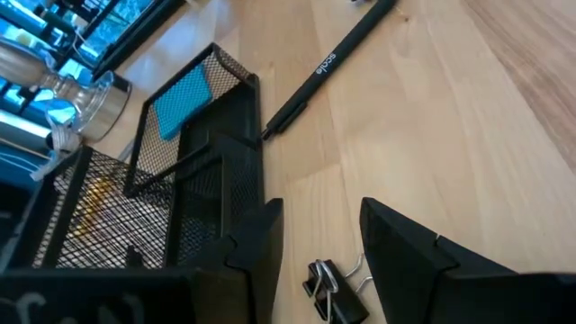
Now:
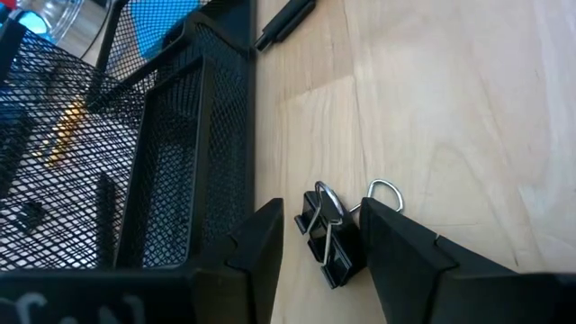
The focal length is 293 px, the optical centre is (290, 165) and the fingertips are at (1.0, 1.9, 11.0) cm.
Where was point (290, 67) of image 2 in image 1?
[290, 153]
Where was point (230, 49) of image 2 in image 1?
[241, 144]
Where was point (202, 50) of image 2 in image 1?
[220, 151]
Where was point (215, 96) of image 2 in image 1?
[231, 182]
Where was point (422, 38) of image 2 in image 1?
[389, 135]
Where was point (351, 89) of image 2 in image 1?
[339, 175]
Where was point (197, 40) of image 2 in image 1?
[217, 143]
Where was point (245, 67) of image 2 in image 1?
[254, 156]
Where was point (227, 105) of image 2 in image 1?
[240, 188]
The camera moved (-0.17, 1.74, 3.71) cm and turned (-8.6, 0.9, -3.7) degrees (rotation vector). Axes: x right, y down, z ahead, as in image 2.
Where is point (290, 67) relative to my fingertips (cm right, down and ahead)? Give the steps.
Match in image 1: (290, 153)
Lens distortion: small
With the camera's turn undone = (290, 153) rotated by (8.6, -0.9, 3.7) degrees = (288, 108)
Parallax in y = 108 - 67 = 41 px
Pixels from centre = 108 - 165 = -57 px
Depth = (focal length * move down - pixels from centre * move ahead) / parallax = (293 * 1.74 - (-57) * 3.71) / 41 = (509.82 - (-211.47)) / 41 = 721.29 / 41 = 17.6 cm
Right of the camera = (x - centre x) * depth / focal length = (290 - 290) * 17.6 / 293 = 0.0 cm
Down from the camera = (y - centre y) * depth / focal length = (67 - 165) * 17.6 / 293 = -5.9 cm
From the fingertips = (right, down, depth) - fingertips = (0.0, -5.9, 17.6) - (1.0, 1.9, 11.0) = (-1.0, -7.8, 6.6) cm
Between the fingers? no
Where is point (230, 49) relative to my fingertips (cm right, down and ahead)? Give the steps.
Match in image 1: (241, 144)
Lens distortion: small
With the camera's turn undone = (241, 144) rotated by (8.6, -0.9, 3.7) degrees = (238, 95)
Parallax in y = 95 - 49 = 46 px
Pixels from centre = 95 - 165 = -70 px
Depth = (focal length * move down - pixels from centre * move ahead) / parallax = (293 * 1.74 - (-70) * 3.71) / 46 = (509.82 - (-259.7)) / 46 = 769.52 / 46 = 16.7 cm
Right of the camera = (x - centre x) * depth / focal length = (230 - 290) * 16.7 / 293 = -3.4 cm
Down from the camera = (y - centre y) * depth / focal length = (49 - 165) * 16.7 / 293 = -6.6 cm
From the fingertips = (right, down, depth) - fingertips = (-3.4, -6.6, 16.7) - (1.0, 1.9, 11.0) = (-4.4, -8.5, 5.7) cm
Between the fingers? no
